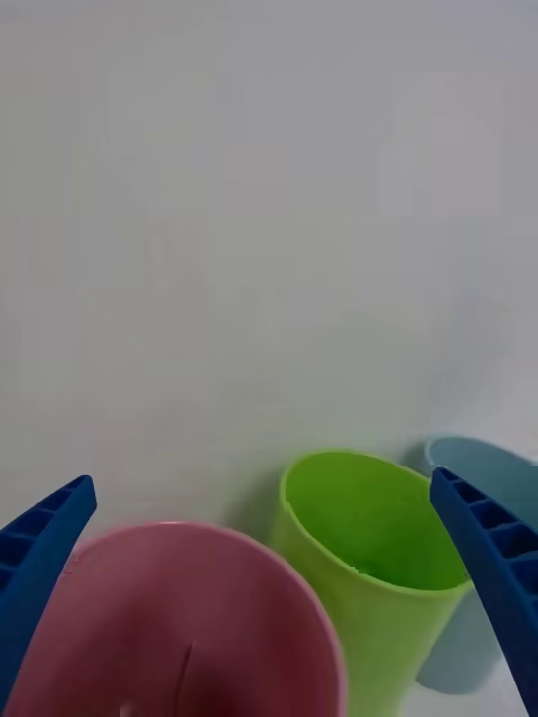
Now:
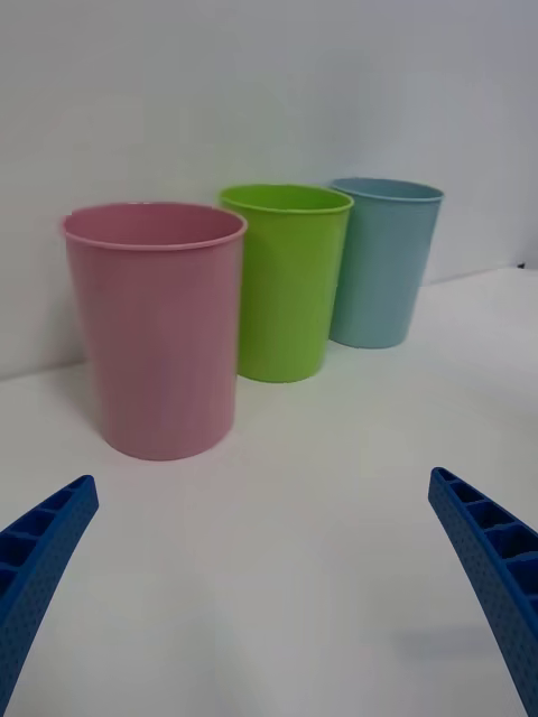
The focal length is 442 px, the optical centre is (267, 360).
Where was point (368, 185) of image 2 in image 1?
[466, 450]
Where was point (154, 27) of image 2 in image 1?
[247, 262]
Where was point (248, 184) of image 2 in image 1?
[319, 444]
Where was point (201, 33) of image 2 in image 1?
[308, 273]
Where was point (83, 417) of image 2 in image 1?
out of view
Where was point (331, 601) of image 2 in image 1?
out of view
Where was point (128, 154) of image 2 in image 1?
[167, 408]
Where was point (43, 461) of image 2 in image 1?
out of view
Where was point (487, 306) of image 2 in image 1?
out of view
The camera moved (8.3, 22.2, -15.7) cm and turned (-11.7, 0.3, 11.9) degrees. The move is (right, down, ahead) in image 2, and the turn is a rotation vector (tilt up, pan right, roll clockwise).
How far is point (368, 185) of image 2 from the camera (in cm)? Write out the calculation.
In image 1: (466, 450)
Lens distortion: small
Without the rotation = (466, 450) rotated by (11.7, -0.3, -11.9) degrees = (466, 317)
Disparity in y = 317 - 185 = 132 px
Pixels from centre = 317 - 360 = -43 px
Depth = (focal length * move down - pixels from centre * move ahead) / disparity = (442 * 22.2 - (-43) * (-15.7)) / 132 = (9812.4 - 675.1) / 132 = 9137.3 / 132 = 69.2 cm
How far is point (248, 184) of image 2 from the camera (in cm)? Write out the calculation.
In image 1: (319, 444)
Lens distortion: small
Without the rotation = (319, 444) rotated by (11.7, -0.3, -11.9) degrees = (323, 341)
Disparity in y = 341 - 184 = 157 px
Pixels from centre = 341 - 360 = -19 px
Depth = (focal length * move down - pixels from centre * move ahead) / disparity = (442 * 22.2 - (-19) * (-15.7)) / 157 = (9812.4 - 298.3) / 157 = 9514.1 / 157 = 60.6 cm
